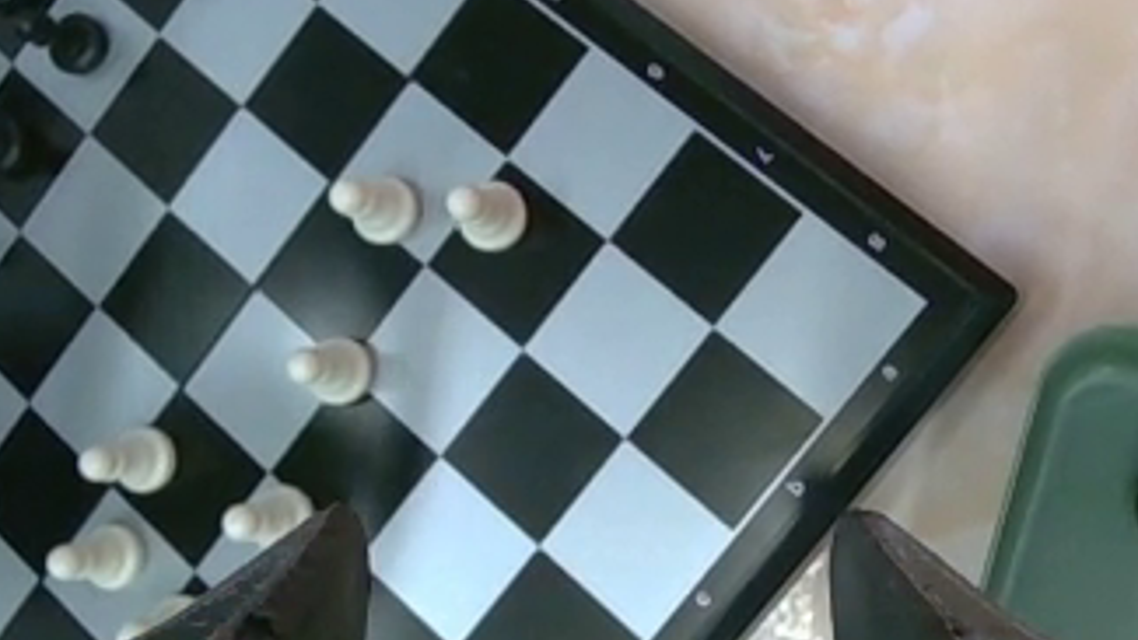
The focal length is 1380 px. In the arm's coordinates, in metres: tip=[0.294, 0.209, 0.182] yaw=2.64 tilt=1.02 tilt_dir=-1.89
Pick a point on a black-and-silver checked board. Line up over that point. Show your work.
Black-and-silver checked board: pixel (621, 421)
Spot straight below the gripper: (825, 531)
Error right in the picture ≈ -0.043 m
Error up in the picture ≈ 0.023 m
Picture right, in the arm's axes = (cos(yaw), sin(yaw)) = (cos(2.64), sin(2.64)) = (-0.877, 0.481)
Picture up, in the arm's axes = (-sin(yaw), cos(yaw)) = (-0.481, -0.877)
Move = error right × picture right + error up × picture up = -0.043 × (-0.877, 0.481) + 0.023 × (-0.481, -0.877) = (0.027, -0.041) m
Goal = tip + move = (0.294, 0.209) + (0.027, -0.041) = (0.321, 0.168) m
Distance to move = √(0.027² + (-0.041)²) = 0.049 m
Lined up already (within 0.02 m)? 0.049 ≥ 0.02, so no
